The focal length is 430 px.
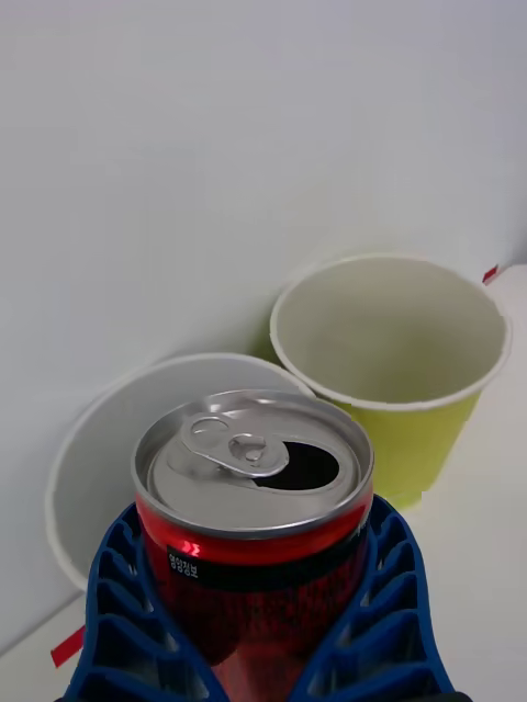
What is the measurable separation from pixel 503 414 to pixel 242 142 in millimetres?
475

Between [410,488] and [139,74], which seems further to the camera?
[410,488]

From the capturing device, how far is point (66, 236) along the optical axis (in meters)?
0.286

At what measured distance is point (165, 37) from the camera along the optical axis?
268mm

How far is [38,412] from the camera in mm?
332

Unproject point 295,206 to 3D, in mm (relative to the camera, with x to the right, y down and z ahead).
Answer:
(31, -133, 391)

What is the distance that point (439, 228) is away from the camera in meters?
0.564

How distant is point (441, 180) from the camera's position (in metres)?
0.509

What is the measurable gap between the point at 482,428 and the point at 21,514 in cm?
52.6

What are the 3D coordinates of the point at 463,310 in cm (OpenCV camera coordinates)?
(19.9, -4.2, 42.3)

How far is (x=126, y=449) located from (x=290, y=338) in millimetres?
186

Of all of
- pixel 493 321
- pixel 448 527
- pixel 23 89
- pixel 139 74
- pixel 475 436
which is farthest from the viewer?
pixel 475 436

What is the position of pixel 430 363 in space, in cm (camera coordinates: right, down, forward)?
(19.0, 1.2, 48.4)

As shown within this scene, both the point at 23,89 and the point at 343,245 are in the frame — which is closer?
the point at 23,89

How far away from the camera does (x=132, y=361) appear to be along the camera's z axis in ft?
1.195

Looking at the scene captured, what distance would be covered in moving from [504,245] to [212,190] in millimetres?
592

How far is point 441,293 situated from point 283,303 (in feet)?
0.549

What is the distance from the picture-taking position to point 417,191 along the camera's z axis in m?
0.490

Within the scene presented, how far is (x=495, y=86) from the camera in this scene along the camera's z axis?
0.477 meters

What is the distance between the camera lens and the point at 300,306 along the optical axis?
0.444 m

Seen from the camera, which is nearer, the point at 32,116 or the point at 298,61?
the point at 32,116

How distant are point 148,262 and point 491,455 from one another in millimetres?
460

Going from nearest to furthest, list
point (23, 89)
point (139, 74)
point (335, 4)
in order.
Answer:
1. point (23, 89)
2. point (139, 74)
3. point (335, 4)
